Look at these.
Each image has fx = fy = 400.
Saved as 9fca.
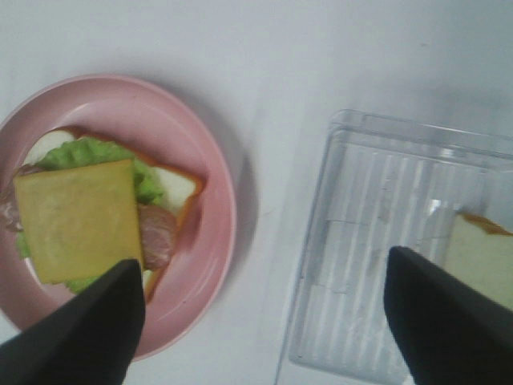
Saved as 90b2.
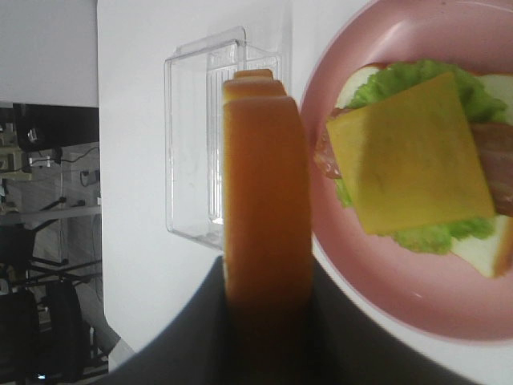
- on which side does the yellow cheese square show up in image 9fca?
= left
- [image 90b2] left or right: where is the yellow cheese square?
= right
